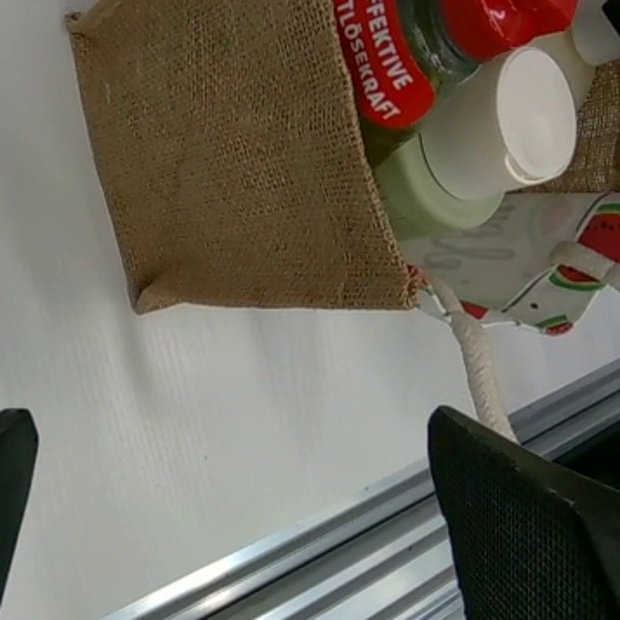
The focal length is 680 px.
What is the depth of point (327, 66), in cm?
19.5
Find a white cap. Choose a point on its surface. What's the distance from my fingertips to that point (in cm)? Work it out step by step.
Where the fingertips would meet: at (225, 425), depth ≈ 14.9 cm
White cap: at (502, 136), depth ≈ 22.4 cm
Ahead = object depth − fingertip depth = 22.4 − 14.9 = 7.5 cm
Right of the fingertips ≈ 9.3 cm
Down from the fingertips ≈ -8.6 cm
Straight-line distance = √(ahead² + right² + down²) = √(7.5² + 9.3² + (-8.6)²) = 14.7 cm
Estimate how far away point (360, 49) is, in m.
0.19
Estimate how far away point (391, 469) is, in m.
0.42
